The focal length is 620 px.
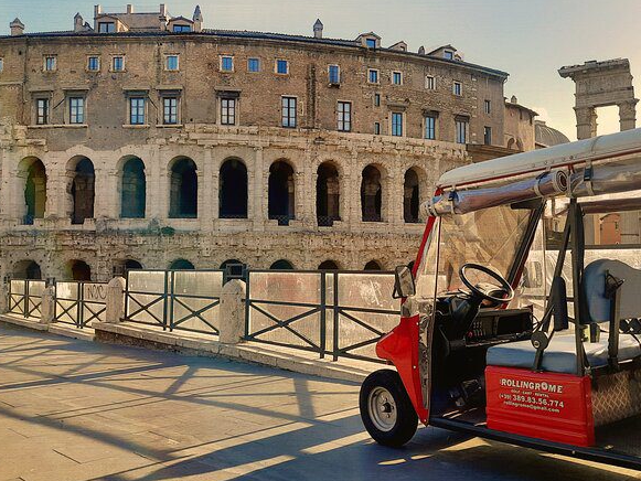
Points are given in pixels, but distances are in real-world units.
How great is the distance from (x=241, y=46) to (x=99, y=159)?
1021cm

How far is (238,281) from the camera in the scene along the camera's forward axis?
11.5 m

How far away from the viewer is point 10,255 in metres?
35.0

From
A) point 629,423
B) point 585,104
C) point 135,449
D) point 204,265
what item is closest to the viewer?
point 629,423

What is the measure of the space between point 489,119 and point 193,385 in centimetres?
3650

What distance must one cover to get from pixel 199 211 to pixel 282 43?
10764mm

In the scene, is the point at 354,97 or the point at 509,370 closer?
the point at 509,370

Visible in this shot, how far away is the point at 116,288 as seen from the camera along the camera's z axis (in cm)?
1481

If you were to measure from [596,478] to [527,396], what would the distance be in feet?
3.03

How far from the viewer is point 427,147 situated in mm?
38003

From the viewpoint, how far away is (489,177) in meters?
4.70

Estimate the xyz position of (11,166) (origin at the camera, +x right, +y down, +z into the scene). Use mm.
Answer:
(-17668, -4264, 35930)

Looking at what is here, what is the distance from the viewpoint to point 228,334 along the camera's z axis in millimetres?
11204

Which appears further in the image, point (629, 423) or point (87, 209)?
point (87, 209)

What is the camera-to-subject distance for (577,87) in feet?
95.0

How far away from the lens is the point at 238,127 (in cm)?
3478

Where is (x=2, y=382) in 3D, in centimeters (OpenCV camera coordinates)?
(-452, 202, 894)

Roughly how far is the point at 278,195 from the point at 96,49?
13479 mm

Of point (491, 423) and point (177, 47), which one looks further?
point (177, 47)

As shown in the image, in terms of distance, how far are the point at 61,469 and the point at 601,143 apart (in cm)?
456

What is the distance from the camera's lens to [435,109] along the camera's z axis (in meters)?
38.2

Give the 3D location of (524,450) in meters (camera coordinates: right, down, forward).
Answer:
(1.71, 1.76, 5.14)

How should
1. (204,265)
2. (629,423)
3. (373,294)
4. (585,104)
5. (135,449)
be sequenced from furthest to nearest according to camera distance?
(204,265) > (585,104) > (373,294) > (135,449) > (629,423)
